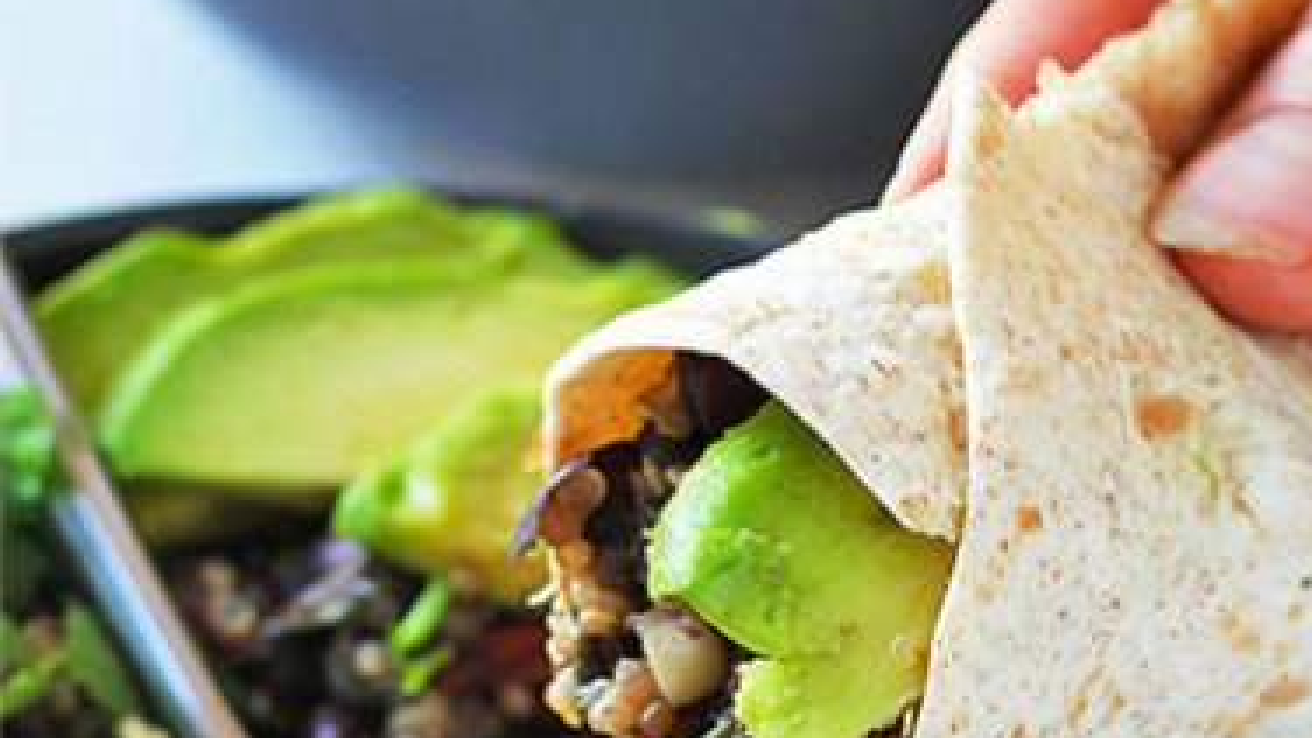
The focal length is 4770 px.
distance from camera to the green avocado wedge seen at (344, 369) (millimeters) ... 497
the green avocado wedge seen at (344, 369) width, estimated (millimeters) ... 21
